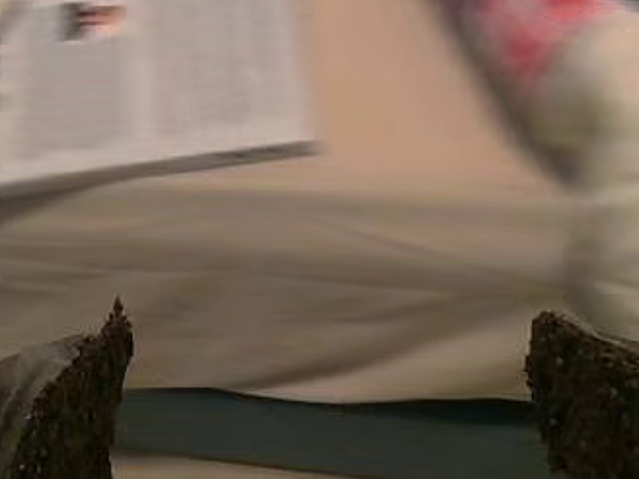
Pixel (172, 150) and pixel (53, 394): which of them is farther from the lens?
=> pixel (172, 150)
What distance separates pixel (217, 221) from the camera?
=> about 50.2 cm
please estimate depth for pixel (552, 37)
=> about 41.2 cm
